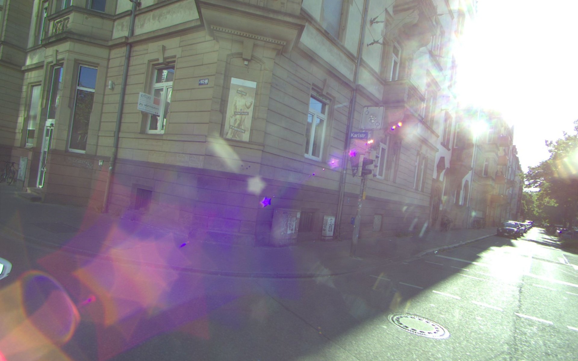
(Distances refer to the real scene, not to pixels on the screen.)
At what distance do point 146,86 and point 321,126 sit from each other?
227 inches

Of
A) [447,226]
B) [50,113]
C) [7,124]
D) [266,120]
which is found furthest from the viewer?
[447,226]

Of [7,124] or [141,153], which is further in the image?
[7,124]

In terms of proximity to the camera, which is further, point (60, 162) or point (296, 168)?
point (60, 162)

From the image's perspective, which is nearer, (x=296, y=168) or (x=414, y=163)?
(x=296, y=168)

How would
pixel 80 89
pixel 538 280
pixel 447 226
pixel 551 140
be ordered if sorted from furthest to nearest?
1. pixel 551 140
2. pixel 447 226
3. pixel 80 89
4. pixel 538 280

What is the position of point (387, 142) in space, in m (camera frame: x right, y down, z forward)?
(4.58, -2.09, 13.94)

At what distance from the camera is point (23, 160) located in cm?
1284

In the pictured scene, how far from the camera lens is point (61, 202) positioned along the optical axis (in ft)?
30.8

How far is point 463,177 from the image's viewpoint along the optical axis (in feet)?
90.2

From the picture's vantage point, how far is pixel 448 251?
11.7 m

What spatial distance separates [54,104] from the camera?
36.3 ft

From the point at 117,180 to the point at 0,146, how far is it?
32.3 ft

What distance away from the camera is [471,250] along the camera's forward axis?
1318 cm

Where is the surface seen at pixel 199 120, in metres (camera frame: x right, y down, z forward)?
(-2.38, -1.71, 7.76)

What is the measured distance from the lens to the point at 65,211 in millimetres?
7862

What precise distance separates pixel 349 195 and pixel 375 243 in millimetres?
1888

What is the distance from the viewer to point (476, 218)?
109 feet

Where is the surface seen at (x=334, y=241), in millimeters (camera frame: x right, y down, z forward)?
(1366, 1576, 9155)

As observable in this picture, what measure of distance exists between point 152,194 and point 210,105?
3.36 meters

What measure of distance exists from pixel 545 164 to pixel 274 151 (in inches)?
1921

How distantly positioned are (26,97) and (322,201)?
15.3 m

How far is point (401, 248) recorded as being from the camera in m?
10.4
